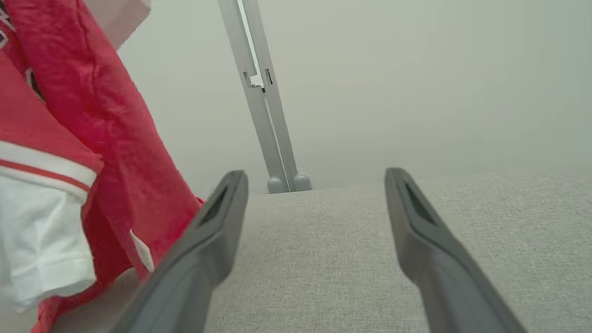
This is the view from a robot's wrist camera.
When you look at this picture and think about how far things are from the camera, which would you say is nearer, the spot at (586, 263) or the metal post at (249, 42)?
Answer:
the spot at (586, 263)
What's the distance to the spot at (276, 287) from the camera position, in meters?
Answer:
0.32 m
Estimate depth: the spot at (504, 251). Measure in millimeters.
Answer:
303 mm
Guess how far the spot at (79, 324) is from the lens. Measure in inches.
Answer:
13 in
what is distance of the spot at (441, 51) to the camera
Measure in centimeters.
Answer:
66 cm
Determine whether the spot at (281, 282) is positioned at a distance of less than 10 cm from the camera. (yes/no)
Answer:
no
